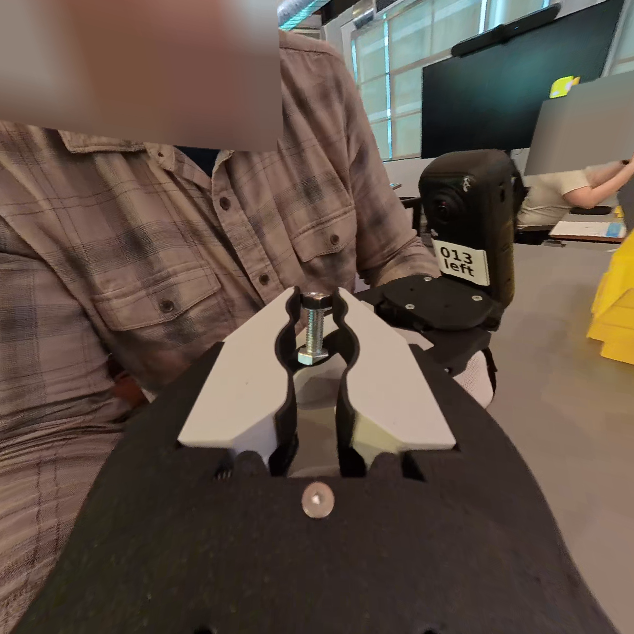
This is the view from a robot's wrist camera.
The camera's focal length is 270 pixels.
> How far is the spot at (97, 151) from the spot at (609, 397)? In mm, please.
555
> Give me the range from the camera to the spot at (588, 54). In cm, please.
228.0
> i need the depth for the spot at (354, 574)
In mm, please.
41
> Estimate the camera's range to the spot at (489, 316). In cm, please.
16.1
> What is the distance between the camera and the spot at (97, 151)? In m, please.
0.237
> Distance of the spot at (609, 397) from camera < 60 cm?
Yes
